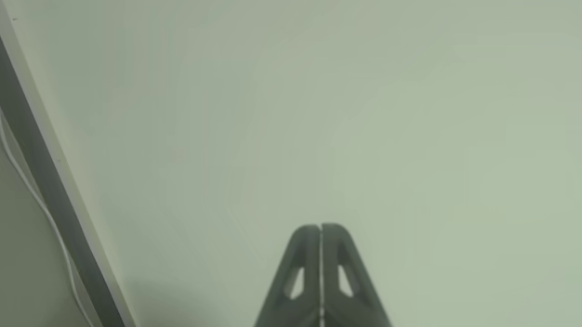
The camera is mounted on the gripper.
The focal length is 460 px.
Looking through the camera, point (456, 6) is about 58.6 cm away.
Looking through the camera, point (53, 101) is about 71.9 cm away.
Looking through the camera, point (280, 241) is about 78.9 cm away.
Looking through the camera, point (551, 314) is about 78.8 cm away.
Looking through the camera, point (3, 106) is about 71.3 cm away.
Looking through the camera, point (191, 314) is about 89.8 cm away.
